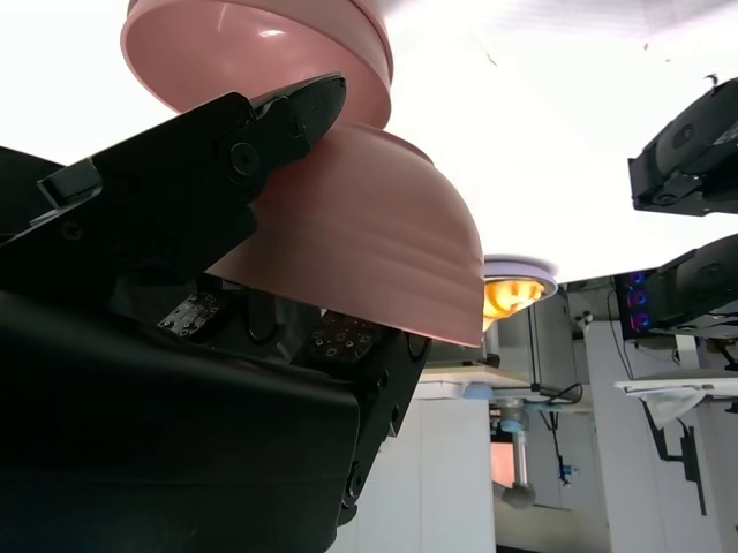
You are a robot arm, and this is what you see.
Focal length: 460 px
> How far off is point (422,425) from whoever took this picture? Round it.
201 cm.
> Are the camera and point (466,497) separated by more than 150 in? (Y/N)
N.
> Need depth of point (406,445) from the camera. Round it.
203 cm.
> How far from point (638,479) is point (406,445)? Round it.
152 cm.
